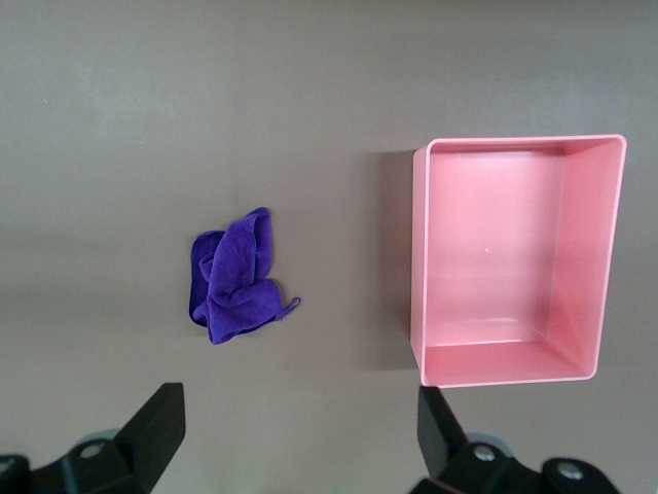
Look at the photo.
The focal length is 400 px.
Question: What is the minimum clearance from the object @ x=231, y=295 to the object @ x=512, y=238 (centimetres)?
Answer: 16.1

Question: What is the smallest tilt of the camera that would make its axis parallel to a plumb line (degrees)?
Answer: 12

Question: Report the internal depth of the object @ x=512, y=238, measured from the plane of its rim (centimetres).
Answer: 9.7

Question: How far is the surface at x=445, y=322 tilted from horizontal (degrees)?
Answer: 1

